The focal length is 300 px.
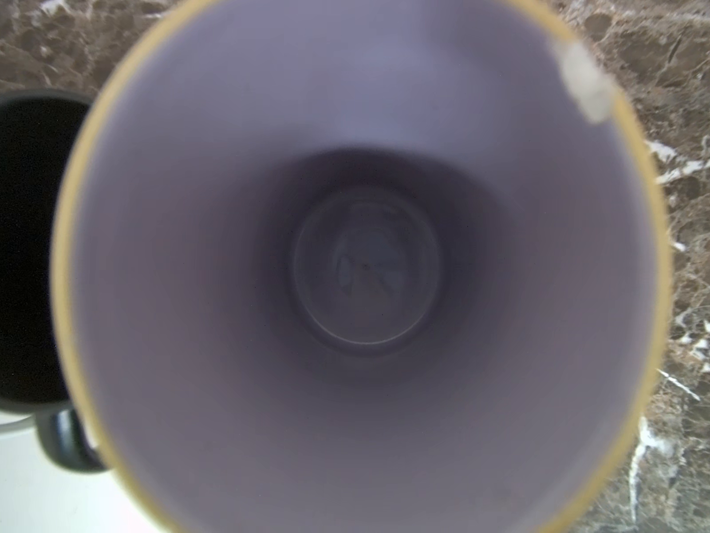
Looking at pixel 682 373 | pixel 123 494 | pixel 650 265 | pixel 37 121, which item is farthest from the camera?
pixel 123 494

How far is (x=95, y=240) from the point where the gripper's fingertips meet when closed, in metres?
0.084

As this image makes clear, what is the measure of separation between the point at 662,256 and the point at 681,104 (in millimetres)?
227

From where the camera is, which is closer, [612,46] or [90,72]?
[612,46]

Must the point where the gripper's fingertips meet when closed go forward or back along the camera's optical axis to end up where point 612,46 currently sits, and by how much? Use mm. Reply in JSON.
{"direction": "forward", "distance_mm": 82}

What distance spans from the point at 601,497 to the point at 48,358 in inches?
11.14

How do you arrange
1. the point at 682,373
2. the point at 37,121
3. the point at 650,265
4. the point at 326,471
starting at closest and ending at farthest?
the point at 650,265
the point at 326,471
the point at 37,121
the point at 682,373

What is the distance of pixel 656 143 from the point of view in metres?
0.174

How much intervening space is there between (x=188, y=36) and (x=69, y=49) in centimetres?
25.0

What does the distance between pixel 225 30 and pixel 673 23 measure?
27.7cm

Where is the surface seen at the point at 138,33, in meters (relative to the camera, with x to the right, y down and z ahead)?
(-0.140, -0.142, 0.200)

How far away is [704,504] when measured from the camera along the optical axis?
6.63 inches

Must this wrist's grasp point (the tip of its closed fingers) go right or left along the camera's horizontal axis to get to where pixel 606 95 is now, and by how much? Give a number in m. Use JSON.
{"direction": "right", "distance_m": 0.032}

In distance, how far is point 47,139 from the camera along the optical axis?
4.08 inches

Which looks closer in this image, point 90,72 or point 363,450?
point 363,450

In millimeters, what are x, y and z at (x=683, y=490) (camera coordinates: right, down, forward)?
(198, 126, 169)

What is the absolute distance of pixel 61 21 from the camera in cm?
20.3

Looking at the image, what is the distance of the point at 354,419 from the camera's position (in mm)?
83

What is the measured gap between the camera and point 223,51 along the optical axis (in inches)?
1.85

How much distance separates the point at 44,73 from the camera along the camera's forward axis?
204 mm

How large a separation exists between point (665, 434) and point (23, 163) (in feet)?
1.093

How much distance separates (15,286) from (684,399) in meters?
0.335

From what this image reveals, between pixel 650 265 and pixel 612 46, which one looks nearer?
pixel 650 265

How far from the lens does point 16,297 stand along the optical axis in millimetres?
114

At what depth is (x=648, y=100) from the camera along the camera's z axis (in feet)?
0.574

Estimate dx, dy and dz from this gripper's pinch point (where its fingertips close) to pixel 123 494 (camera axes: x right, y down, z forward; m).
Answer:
(-0.146, 0.082, 0.097)

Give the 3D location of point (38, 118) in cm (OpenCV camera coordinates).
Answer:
(-9.8, -4.3, 9.7)
